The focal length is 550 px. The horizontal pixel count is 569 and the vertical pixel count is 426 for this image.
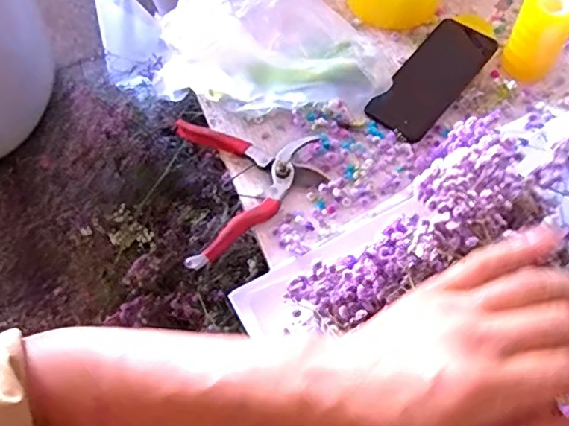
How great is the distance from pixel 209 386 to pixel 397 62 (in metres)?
0.490

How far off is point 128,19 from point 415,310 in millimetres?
1343

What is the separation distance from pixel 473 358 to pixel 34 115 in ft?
4.659

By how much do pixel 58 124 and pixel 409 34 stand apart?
3.584 ft

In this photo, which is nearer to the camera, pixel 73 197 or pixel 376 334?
pixel 376 334

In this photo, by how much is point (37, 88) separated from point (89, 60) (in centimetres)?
16.3

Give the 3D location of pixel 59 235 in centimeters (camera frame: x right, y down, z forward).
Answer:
(-52.5, 5.3, 126.8)

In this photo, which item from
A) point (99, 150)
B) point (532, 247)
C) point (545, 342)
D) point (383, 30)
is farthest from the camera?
point (99, 150)

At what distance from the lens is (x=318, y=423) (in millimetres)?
284

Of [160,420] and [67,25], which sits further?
[67,25]

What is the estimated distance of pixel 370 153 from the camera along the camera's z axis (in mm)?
608

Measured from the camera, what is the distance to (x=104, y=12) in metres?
1.398

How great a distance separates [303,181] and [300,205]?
29mm

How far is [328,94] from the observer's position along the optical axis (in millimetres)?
609

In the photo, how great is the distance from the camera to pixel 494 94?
24.72 inches

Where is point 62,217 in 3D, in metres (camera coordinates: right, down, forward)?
(-0.526, 0.011, 1.288)

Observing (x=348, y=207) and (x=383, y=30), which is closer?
(x=348, y=207)

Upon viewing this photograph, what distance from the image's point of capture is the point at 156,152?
113.2cm

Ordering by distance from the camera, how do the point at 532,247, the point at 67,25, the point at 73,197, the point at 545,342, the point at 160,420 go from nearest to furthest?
the point at 545,342 → the point at 532,247 → the point at 160,420 → the point at 73,197 → the point at 67,25

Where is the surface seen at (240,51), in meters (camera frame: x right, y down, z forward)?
(-0.049, -0.180, 0.604)

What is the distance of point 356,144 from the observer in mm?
614

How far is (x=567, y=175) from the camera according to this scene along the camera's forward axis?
558 mm

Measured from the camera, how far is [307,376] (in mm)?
294
